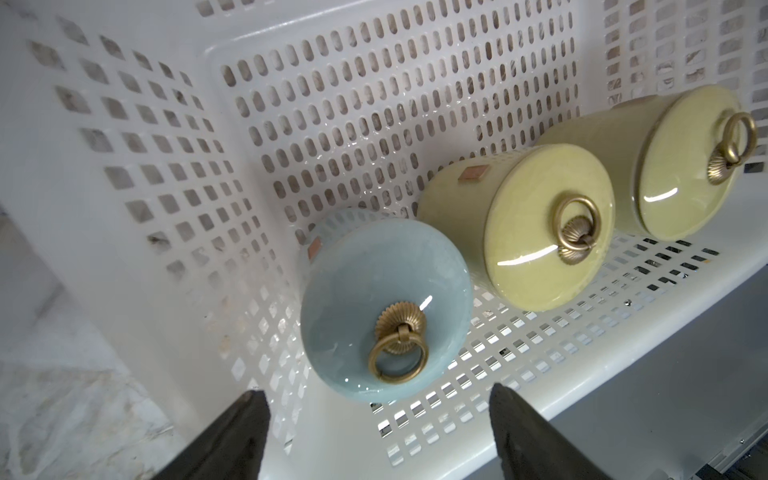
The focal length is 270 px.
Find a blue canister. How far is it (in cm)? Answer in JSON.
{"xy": [388, 292], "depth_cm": 10.6}
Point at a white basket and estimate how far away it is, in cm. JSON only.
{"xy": [393, 89], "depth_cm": 18.0}
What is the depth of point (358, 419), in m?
0.16
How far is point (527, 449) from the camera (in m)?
0.07
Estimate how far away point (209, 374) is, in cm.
8.8
